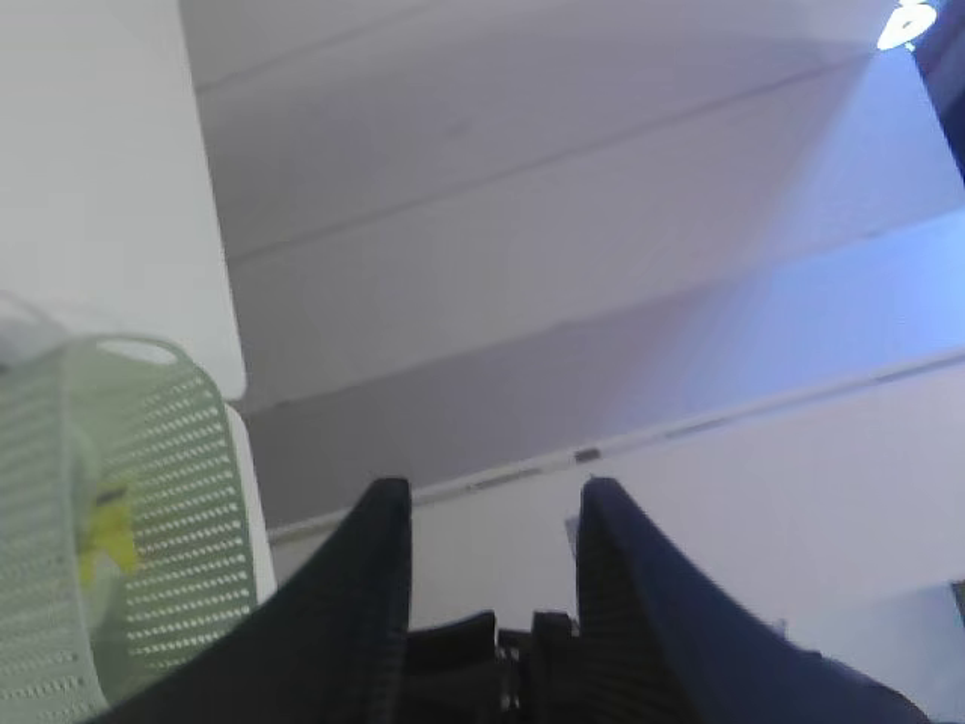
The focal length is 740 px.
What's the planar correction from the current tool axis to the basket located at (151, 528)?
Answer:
Move the gripper 22.6 centimetres left and 22.5 centimetres down.
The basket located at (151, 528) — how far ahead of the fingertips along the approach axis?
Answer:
Estimated 31.7 centimetres.
